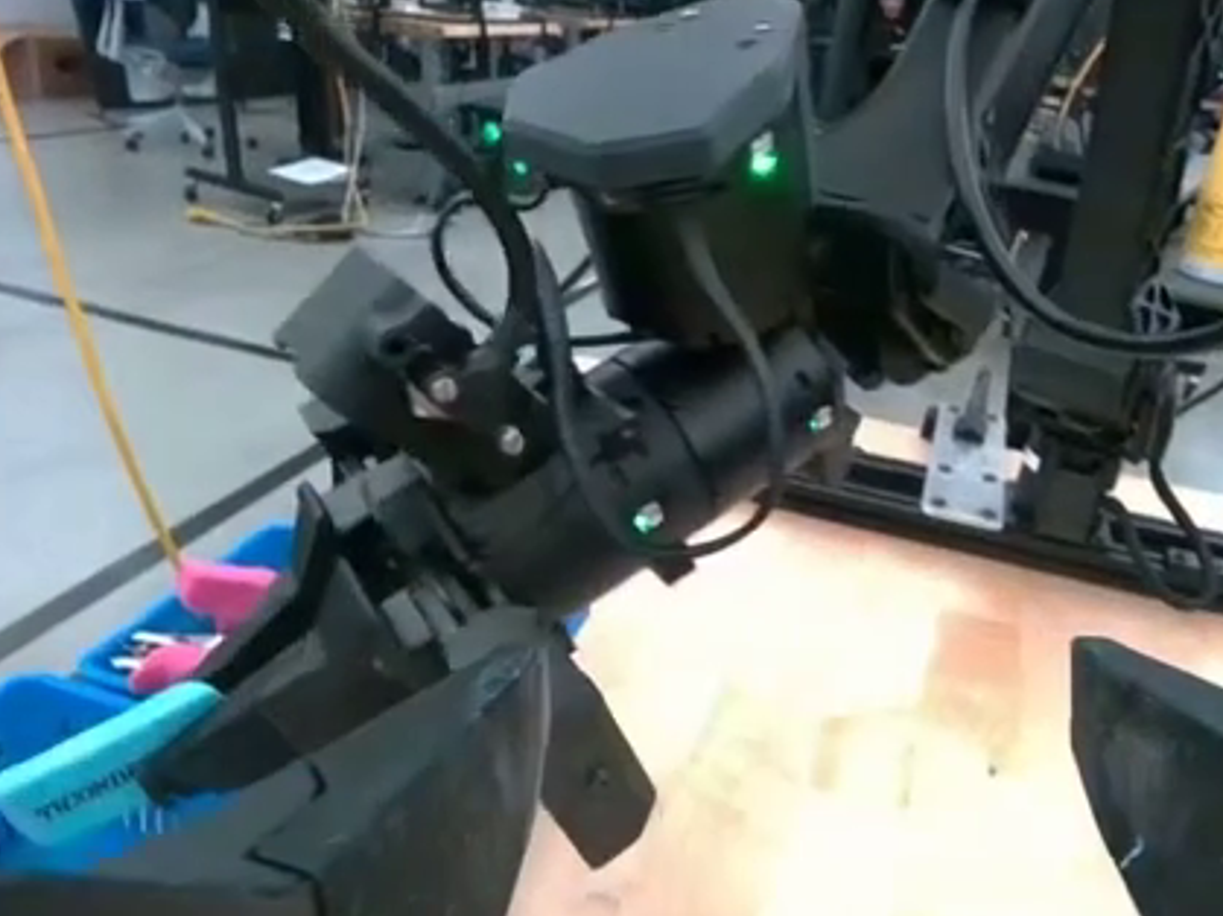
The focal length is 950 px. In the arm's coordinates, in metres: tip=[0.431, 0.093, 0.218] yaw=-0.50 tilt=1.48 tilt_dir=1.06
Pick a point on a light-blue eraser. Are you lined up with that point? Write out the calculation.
Light-blue eraser: pixel (68, 792)
Going straight down, the gripper lands: below the image
Error right in the image ≈ -0.159 m
Error up in the image ≈ 0.089 m
Image right, in the arm's axes = (cos(yaw), sin(yaw)) = (cos(-0.50), sin(-0.50)) = (0.878, -0.479)
Image up, in the arm's axes = (-sin(yaw), cos(yaw)) = (0.479, 0.878)
Move = error right * image right + error up * image up = -0.159 * (0.878, -0.479) + 0.089 * (0.479, 0.878) = (-0.097, 0.154) m
New position = tip + move = (0.431, 0.093) + (-0.097, 0.154) = (0.334, 0.247) m
Distance to move = sqrt((-0.097)^2 + 0.154^2) = 0.182 m
Lined up (within 0.02 m)? 0.182 >= 0.02, so no
